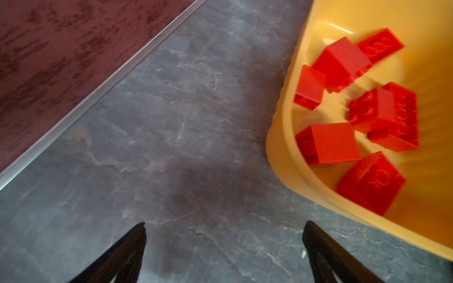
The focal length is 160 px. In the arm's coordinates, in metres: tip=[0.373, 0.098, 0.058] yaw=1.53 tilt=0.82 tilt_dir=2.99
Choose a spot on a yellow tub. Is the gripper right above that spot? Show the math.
Yellow tub: pixel (282, 151)
Spot straight below the gripper: (217, 222)
Error right in the image ~ 0.038 m
Error up in the image ~ 0.045 m
Image right, in the arm's axes = (cos(yaw), sin(yaw)) = (cos(1.53), sin(1.53)) = (0.041, 0.999)
Image up, in the arm's axes = (-sin(yaw), cos(yaw)) = (-0.999, 0.041)
Move = error right * image right + error up * image up = 0.038 * (0.041, 0.999) + 0.045 * (-0.999, 0.041) = (-0.043, 0.040) m
Goal = tip + move = (0.373, 0.098) + (-0.043, 0.040) = (0.330, 0.138) m
Length of the move = sqrt((-0.043)**2 + 0.040**2) = 0.059 m
Lined up (within 0.02 m)? 0.059 >= 0.02, so no
